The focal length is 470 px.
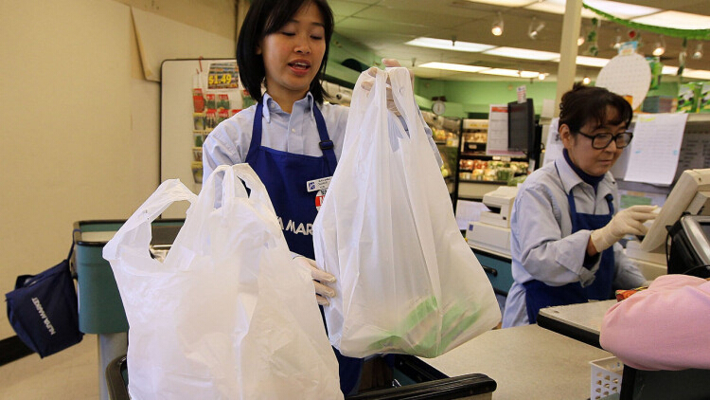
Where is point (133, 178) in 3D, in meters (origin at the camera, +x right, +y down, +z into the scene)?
(-1.94, -0.19, 4.14)

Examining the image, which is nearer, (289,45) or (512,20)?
(289,45)

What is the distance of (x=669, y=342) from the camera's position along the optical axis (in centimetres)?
56

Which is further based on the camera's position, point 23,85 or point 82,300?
point 23,85

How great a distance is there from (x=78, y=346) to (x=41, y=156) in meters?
1.39

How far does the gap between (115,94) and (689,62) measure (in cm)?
994

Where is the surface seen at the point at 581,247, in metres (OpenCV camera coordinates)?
(0.75, 0.16, 1.58)

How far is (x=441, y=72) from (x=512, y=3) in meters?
5.97

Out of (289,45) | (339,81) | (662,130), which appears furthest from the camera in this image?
(339,81)

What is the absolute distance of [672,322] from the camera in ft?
1.84

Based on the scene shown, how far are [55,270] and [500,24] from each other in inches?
235

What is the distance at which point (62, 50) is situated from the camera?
11.2ft

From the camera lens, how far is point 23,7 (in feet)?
10.2

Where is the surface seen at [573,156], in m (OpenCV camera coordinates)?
(0.82, -0.16, 1.79)

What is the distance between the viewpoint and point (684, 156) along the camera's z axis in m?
2.57

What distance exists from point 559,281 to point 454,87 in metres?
12.6

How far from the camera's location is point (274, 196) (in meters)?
1.15

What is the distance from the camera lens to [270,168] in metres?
1.17

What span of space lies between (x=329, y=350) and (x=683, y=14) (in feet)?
24.2

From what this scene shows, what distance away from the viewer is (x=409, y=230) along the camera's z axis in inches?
31.5

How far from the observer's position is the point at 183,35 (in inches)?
180

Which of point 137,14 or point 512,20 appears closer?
point 137,14

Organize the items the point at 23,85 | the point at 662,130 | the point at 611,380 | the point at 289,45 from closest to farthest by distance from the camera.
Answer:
the point at 611,380, the point at 289,45, the point at 662,130, the point at 23,85
